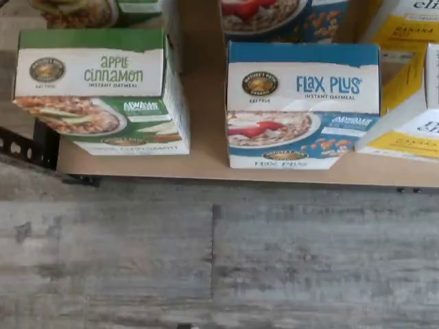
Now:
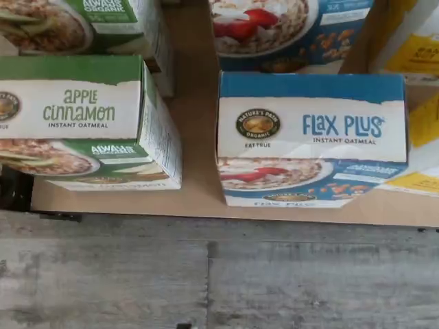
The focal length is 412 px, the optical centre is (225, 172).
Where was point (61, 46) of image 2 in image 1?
[89, 24]
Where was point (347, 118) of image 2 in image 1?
[332, 78]
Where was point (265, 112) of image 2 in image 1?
[265, 74]
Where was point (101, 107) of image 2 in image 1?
[132, 70]
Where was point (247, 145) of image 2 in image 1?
[251, 101]
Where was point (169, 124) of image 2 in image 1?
[182, 93]
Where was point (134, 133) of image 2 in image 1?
[158, 91]
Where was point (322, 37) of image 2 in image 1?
[313, 16]
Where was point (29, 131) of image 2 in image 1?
[72, 90]
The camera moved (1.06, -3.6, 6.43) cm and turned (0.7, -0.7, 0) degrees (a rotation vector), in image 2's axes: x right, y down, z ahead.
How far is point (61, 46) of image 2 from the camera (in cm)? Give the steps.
Match in image 1: (89, 24)
Lens distortion: small
Without the rotation = (89, 24) rotated by (-0.7, 0.7, 0) degrees = (95, 30)
Parallax in x = 95 − 61 = 34 px
Pixels from centre = 95 − 225 = -130 px
Depth = (focal length × move right − pixels from centre × move ahead) ÷ parallax = (412 × 1.06 − (-130) × 6.43) ÷ 34 = (436.72 − (-835.9)) ÷ 34 = 1272.62 ÷ 34 = 37.4 cm
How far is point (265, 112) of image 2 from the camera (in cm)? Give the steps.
Match in image 1: (265, 74)
Lens distortion: small
Without the rotation = (265, 74) rotated by (-0.7, 0.7, 0) degrees = (270, 79)
Parallax in y = 79 − 112 = -33 px
Pixels from centre = 79 − 172 = -93 px
Depth = (focal length × move down − pixels from centre × move ahead) ÷ parallax = (412 × (-3.6) − (-93) × 6.43) ÷ (-33) = (-1483.2 − (-597.99)) ÷ (-33) = -885.21 ÷ (-33) = 26.8 cm
